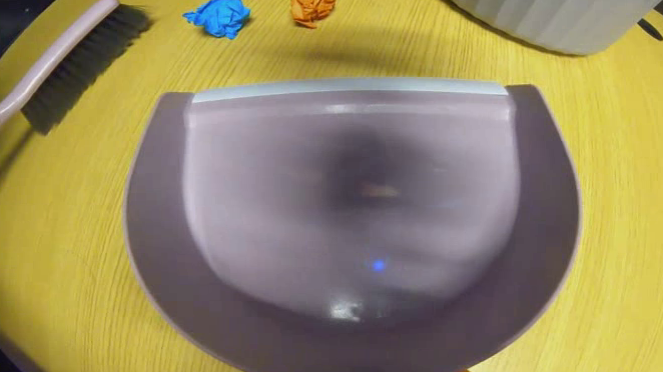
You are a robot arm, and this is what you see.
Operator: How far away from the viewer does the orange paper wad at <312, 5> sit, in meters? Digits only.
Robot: 0.175
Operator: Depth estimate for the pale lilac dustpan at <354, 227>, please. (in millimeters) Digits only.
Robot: 148
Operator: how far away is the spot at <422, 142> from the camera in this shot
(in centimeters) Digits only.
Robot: 15.4
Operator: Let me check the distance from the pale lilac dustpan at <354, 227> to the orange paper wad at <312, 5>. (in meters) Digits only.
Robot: 0.157
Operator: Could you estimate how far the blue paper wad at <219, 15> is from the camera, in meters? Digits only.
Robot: 0.176
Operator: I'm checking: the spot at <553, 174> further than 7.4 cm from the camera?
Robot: Yes.
